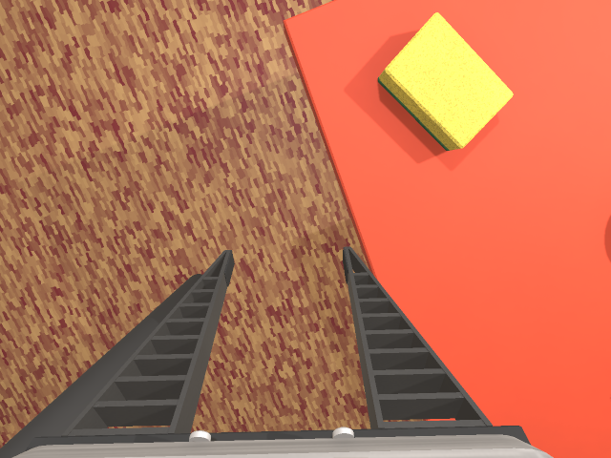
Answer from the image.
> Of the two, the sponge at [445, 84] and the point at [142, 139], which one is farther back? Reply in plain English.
For the sponge at [445, 84] versus the point at [142, 139], the deeper object is the point at [142, 139].
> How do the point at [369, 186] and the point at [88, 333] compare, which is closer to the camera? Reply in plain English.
In the comparison between the point at [369, 186] and the point at [88, 333], the closer to the camera is the point at [369, 186].
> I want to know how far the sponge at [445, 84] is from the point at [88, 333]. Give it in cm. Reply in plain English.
The Euclidean distance from the sponge at [445, 84] to the point at [88, 333] measures 137.3cm.
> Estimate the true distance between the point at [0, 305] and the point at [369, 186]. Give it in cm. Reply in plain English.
The vector from the point at [0, 305] to the point at [369, 186] has a length of 145.2cm.
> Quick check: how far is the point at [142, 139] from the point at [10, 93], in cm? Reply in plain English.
As the crow flies, the point at [142, 139] to the point at [10, 93] is 43.8cm.
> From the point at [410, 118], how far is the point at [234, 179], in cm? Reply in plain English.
The Euclidean distance from the point at [410, 118] to the point at [234, 179] measures 86.1cm.
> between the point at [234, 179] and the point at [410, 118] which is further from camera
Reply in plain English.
Looking at the point at [234, 179] and the point at [410, 118], the one further back is the point at [234, 179].
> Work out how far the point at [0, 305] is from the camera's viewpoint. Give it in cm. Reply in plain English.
From the viewpoint of this photo, the point at [0, 305] is 116.0cm away.
